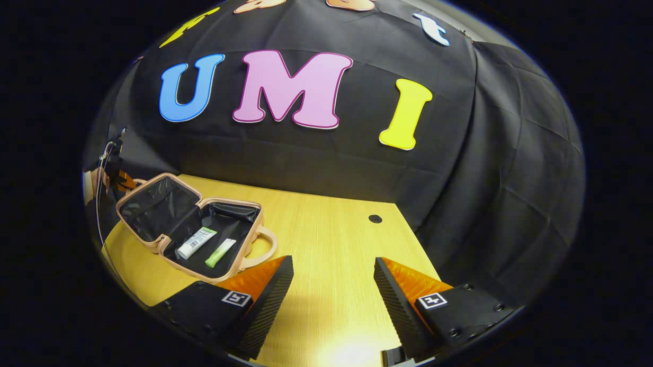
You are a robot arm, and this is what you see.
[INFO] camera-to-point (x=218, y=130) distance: 510 mm
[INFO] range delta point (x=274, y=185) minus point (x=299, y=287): 365 mm
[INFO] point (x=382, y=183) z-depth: 691 mm
